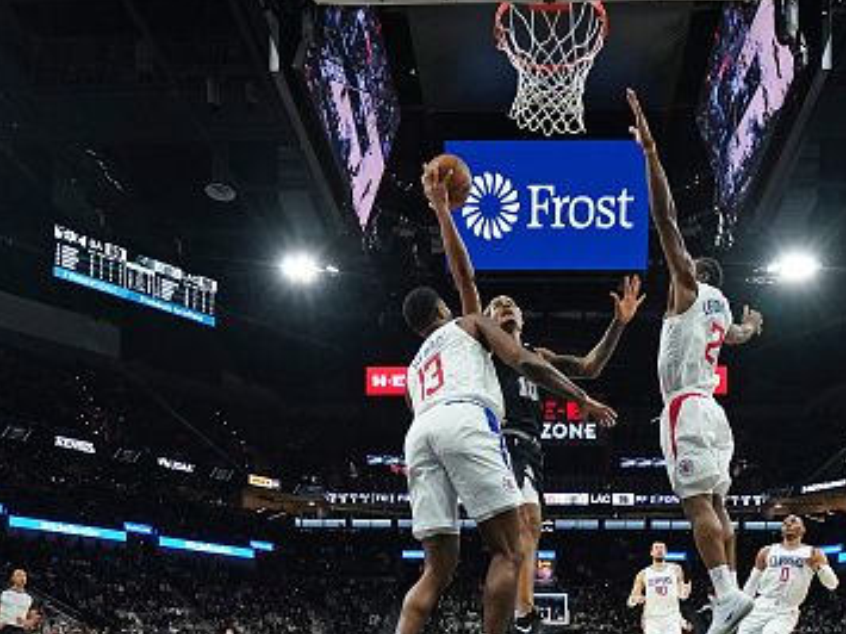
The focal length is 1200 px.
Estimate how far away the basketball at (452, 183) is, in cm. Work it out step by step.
Edges: (437, 155), (464, 203)
True size ≈ 24.2 cm
Size in pixels = sqrt((464 - 437)^2 + (203 - 155)^2) = 55 px
Depth = focal length * true size / size in pixels = 1200 * 24.2 / 55 = 528.0 cm
